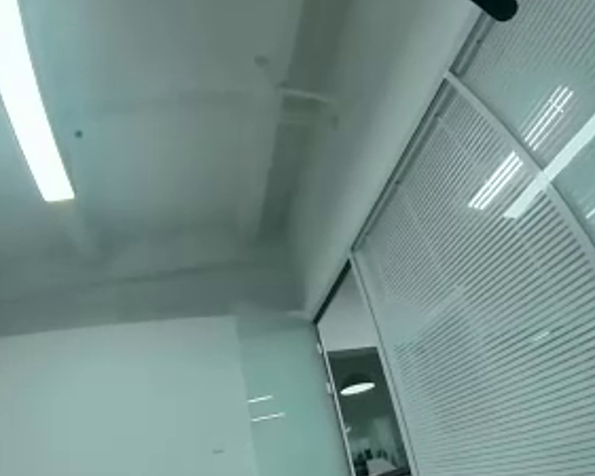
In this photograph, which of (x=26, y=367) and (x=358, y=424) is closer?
(x=26, y=367)

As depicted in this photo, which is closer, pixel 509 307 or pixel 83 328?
pixel 509 307

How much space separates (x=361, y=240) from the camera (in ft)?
6.037

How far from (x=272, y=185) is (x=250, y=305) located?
1017mm

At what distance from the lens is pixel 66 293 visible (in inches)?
92.76

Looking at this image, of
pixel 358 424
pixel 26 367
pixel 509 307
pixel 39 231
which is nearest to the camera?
pixel 509 307

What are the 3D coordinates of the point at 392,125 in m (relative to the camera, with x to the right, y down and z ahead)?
(0.425, -0.522, 1.478)

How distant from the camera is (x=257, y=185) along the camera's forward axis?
258.8cm

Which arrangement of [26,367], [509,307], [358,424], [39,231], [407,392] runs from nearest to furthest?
1. [509,307]
2. [407,392]
3. [26,367]
4. [39,231]
5. [358,424]

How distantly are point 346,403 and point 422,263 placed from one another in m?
2.243

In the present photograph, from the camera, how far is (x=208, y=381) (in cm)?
213.7

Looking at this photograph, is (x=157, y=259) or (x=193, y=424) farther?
(x=157, y=259)

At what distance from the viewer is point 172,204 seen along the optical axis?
2.647 m

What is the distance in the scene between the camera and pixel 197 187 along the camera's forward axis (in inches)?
102.49

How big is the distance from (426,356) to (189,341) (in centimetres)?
178.0

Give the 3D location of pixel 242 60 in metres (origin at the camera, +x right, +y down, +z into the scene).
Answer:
(-0.321, -1.099, 1.955)

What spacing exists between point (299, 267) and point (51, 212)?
6.816 ft

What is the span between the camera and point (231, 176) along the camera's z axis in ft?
8.571

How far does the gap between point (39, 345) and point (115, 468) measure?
1.172 m

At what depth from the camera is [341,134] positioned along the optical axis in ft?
6.414

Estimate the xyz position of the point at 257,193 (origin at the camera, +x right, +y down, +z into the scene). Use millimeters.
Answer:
(-321, -364, 2658)

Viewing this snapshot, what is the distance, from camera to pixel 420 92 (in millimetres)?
1294

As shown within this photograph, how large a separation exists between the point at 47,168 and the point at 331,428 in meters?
2.444
